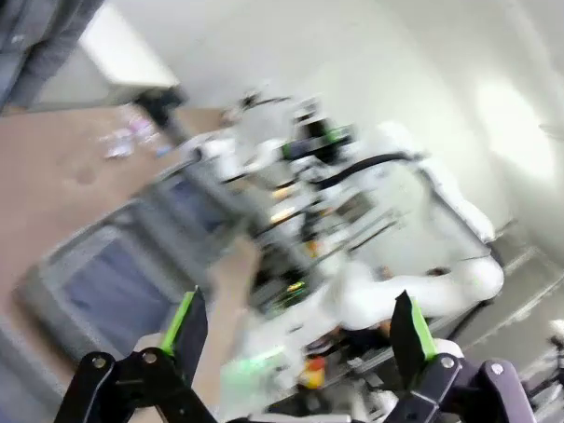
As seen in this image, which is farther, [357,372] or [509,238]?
[509,238]

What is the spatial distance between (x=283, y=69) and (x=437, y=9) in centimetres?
137.4

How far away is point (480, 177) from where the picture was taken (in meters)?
2.806

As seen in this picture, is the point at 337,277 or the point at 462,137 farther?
the point at 462,137

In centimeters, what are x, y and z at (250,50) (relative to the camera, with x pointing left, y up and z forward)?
(26.3, 133.5, 259.6)

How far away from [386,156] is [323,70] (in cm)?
220.9

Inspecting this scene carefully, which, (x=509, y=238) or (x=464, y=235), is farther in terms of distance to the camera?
(x=509, y=238)

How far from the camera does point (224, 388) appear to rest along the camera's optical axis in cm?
72.5

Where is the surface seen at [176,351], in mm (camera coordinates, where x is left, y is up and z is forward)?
(34, -46, 101)

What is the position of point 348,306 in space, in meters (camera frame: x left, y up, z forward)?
(-0.156, -0.223, 0.769)

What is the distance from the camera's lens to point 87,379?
78 mm

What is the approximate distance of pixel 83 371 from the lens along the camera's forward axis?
81mm

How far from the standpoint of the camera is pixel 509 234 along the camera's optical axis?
298.4 centimetres

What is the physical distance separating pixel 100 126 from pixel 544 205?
10.495ft

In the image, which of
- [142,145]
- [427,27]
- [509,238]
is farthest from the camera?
[509,238]

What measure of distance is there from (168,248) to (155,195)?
134mm

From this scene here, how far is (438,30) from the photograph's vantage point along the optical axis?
7.590 ft

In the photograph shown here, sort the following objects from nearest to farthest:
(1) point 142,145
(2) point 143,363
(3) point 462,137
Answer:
1. (2) point 143,363
2. (1) point 142,145
3. (3) point 462,137

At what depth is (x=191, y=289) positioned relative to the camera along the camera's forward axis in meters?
0.585

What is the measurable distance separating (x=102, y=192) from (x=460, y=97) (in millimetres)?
2932

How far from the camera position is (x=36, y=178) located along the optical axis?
44.8cm

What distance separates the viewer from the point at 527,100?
1927 millimetres

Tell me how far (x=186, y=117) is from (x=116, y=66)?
879 mm
